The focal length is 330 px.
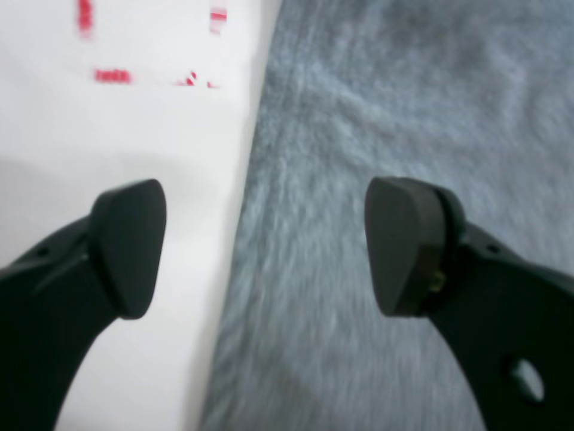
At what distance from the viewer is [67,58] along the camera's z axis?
0.618 feet

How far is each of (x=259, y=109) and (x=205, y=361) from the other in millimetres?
148

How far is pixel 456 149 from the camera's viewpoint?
18.7 centimetres

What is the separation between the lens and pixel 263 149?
187 millimetres

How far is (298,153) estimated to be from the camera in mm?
187

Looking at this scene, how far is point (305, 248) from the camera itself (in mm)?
186

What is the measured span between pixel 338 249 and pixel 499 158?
0.10 meters

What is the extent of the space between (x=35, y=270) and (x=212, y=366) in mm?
143

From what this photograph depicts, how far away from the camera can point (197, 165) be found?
187 millimetres

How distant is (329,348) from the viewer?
18.3cm

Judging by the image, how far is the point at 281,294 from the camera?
7.27 inches

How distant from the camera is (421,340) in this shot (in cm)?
18.3

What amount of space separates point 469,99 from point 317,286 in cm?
13.6

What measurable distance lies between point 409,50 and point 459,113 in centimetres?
4.6

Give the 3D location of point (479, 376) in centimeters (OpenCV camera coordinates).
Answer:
(4.1, 3.5, 7.1)

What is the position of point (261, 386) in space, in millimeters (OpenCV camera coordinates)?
(-15, 97, 182)

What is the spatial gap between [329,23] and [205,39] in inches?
2.88

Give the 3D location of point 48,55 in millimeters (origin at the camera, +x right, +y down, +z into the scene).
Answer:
(-143, -96, 188)
